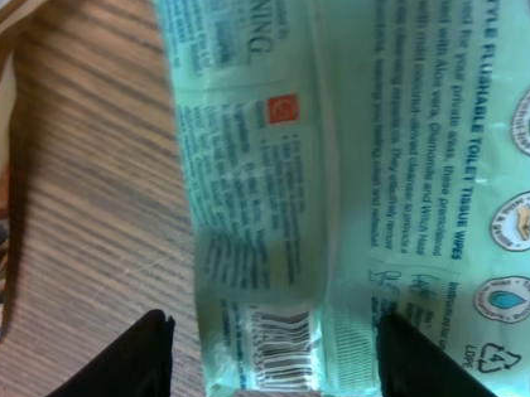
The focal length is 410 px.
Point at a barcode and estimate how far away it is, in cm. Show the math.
Position in the image: (280, 329)
Edge pixels: (253, 350), (310, 347)
Apparent size = sqrt((310 - 253)^2 + (350 - 347)^2) = 57 px
True size ≈ 1.3 cm
Depth = focal length * true size / apparent size = 410 * 1.3 / 57 = 9.4 cm
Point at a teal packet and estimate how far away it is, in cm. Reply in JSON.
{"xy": [375, 71], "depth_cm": 6.7}
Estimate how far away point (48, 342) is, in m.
0.13
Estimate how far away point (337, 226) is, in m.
0.08
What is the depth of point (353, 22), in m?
0.06
